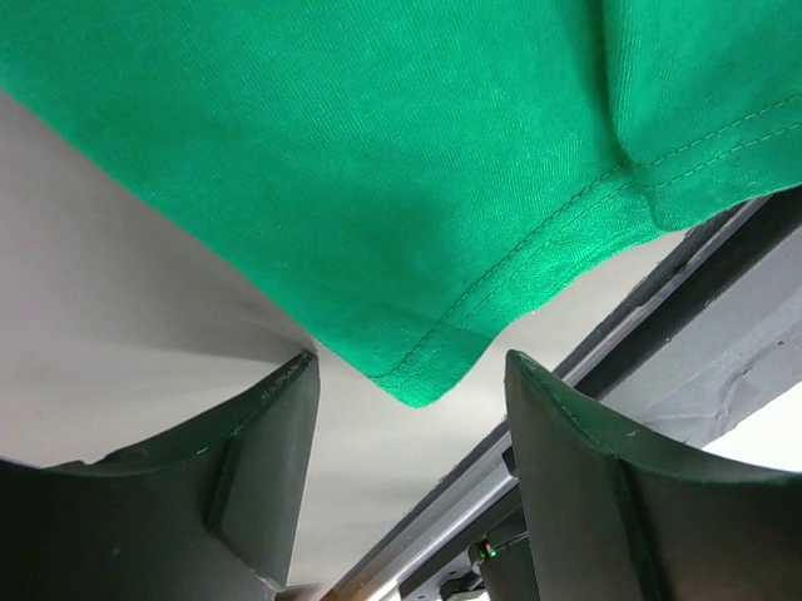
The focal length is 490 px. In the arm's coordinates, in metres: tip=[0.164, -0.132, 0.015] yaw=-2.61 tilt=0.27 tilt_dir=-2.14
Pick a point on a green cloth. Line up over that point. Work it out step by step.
Green cloth: pixel (410, 168)
Spot straight below the gripper: (410, 364)
Offset right in the image ~ 0.001 m
Offset up in the image ~ 0.064 m
Image right, in the arm's axes = (cos(yaw), sin(yaw)) = (cos(-2.61), sin(-2.61)) = (-0.862, -0.507)
Image up, in the arm's axes = (-sin(yaw), cos(yaw)) = (0.507, -0.862)
Move = offset right * image right + offset up * image up = 0.001 * (-0.862, -0.507) + 0.064 * (0.507, -0.862) = (0.032, -0.056) m
Goal = tip + move = (0.164, -0.132) + (0.032, -0.056) = (0.196, -0.188) m
Length of the move = sqrt(0.032**2 + (-0.056)**2) = 0.064 m
Lined up before the move (within 0.02 m)? 0.064 >= 0.02, so no
